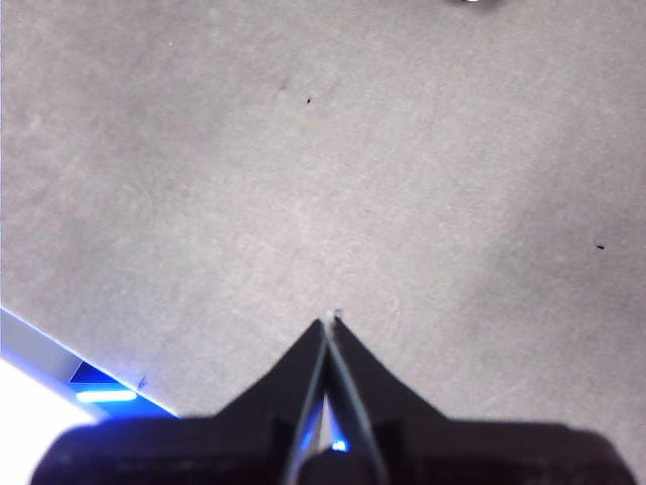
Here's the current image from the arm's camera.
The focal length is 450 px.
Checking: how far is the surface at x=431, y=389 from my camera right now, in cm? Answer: Approx. 32.0 centimeters
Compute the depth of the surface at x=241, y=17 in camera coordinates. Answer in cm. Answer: Approx. 38.4 centimeters
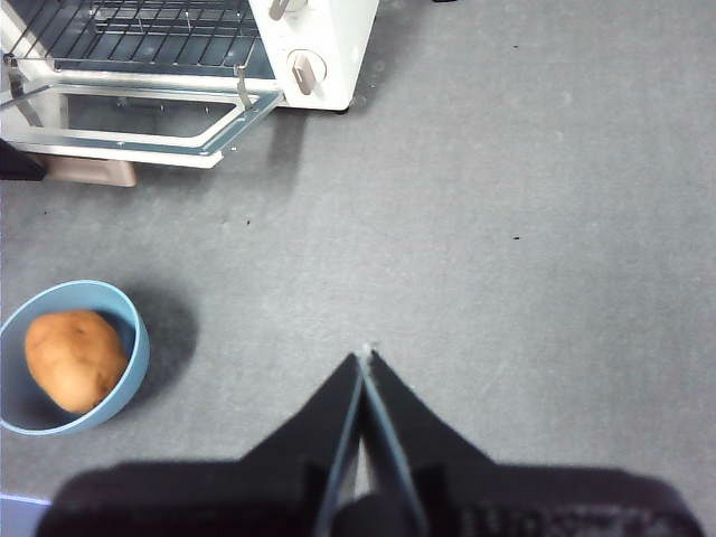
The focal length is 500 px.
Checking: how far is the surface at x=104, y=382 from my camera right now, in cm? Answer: Approx. 37.3 centimeters
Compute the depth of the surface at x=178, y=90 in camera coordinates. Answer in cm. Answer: Approx. 52.1 centimeters
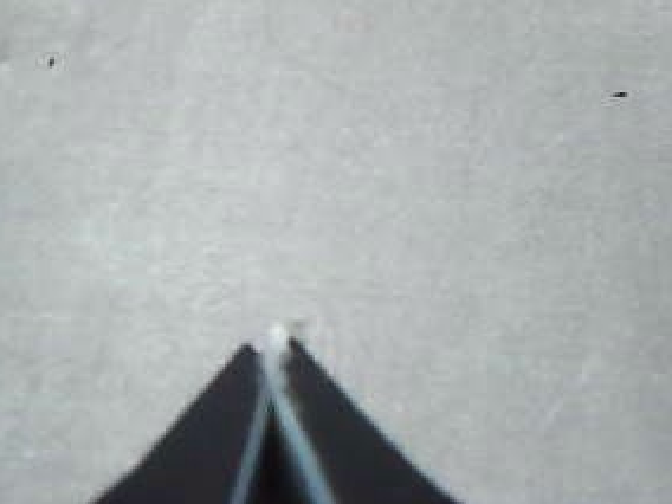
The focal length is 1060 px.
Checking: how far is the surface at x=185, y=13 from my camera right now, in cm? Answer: Approx. 47.5 centimeters
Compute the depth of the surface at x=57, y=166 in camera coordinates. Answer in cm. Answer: Approx. 44.9 centimeters
